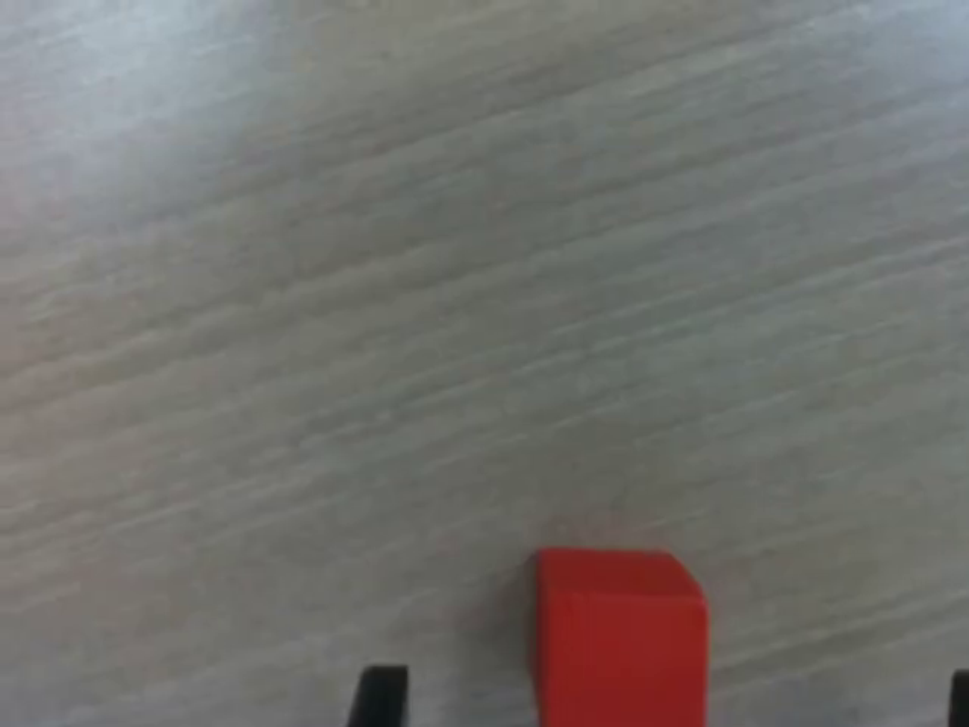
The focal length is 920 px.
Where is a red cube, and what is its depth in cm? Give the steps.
Pixel: (624, 632)
Endpoints: (538, 637), (707, 637)
Size in the image = 707 − 538 = 169 px
True size ≈ 2.6 cm
Distance = focal length × true size / size in the image = 920 × 2.6 / 169 = 14.2 cm
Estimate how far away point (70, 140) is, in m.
0.157
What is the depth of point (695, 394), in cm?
16.4
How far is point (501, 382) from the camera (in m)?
0.163
